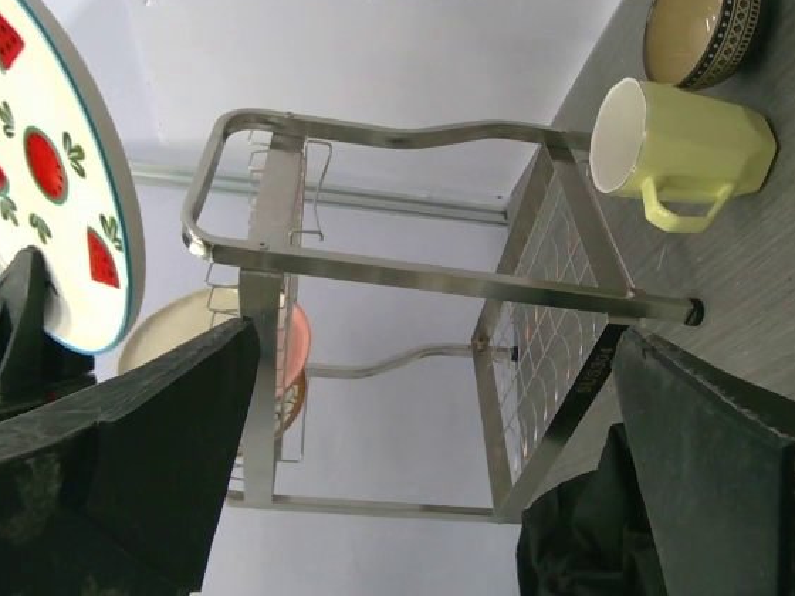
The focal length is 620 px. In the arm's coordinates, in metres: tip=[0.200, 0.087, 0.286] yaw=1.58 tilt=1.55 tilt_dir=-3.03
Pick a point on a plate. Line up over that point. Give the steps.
Plate: pixel (16, 127)
Going straight down, the gripper lands: right of the image
Offset right in the image ≈ -0.115 m
Offset up in the image ≈ 0.151 m
Image right, in the arm's axes = (cos(yaw), sin(yaw)) = (cos(1.58), sin(1.58)) = (-0.009, 1.000)
Image up, in the arm's axes = (-sin(yaw), cos(yaw)) = (-1.000, -0.009)
Move = offset right × image right + offset up × image up = -0.115 × (-0.009, 1.000) + 0.151 × (-1.000, -0.009) = (-0.150, -0.116) m
Goal = tip + move = (0.200, 0.087) + (-0.150, -0.116) = (0.050, -0.029) m
Distance to move = √((-0.150)² + (-0.116)²) = 0.190 m
Lined up before the move (within 0.02 m)? 0.190 ≥ 0.02, so no
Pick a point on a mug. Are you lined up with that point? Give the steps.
Mug: pixel (684, 148)
Going straight down, the gripper lands: right of the image
Offset right in the image ≈ -0.122 m
Offset up in the image ≈ 0.221 m
Image right, in the arm's axes = (cos(yaw), sin(yaw)) = (cos(1.58), sin(1.58)) = (-0.009, 1.000)
Image up, in the arm's axes = (-sin(yaw), cos(yaw)) = (-1.000, -0.009)
Move = offset right × image right + offset up × image up = -0.122 × (-0.009, 1.000) + 0.221 × (-1.000, -0.009) = (-0.220, -0.124) m
Goal = tip + move = (0.200, 0.087) + (-0.220, -0.124) = (-0.020, -0.037) m
Distance to move = √((-0.220)² + (-0.124)²) = 0.253 m
Lined up (within 0.02 m)? 0.253 ≥ 0.02, so no
